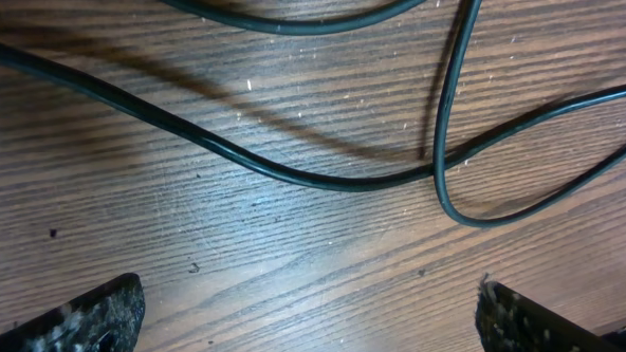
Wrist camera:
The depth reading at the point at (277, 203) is 14 centimeters.
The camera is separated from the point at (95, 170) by 11 centimeters.
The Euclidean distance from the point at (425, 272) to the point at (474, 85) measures 10 centimeters.
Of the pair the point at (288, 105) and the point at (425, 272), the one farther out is the point at (425, 272).
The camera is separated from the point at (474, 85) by 13 centimeters.
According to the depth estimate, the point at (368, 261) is 17 centimeters from the camera.
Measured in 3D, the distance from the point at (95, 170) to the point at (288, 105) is 7 centimeters.
